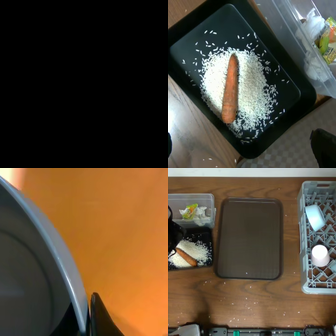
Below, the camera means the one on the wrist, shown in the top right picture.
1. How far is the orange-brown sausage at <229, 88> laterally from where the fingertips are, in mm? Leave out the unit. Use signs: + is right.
-19
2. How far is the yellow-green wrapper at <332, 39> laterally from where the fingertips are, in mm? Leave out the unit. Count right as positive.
+172
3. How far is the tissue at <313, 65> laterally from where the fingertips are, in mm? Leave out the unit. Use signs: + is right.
+131
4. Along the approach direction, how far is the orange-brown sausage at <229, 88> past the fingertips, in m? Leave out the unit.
0.178
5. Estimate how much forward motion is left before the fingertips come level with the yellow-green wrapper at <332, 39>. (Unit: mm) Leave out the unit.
215
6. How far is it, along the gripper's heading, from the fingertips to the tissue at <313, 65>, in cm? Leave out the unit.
18.4
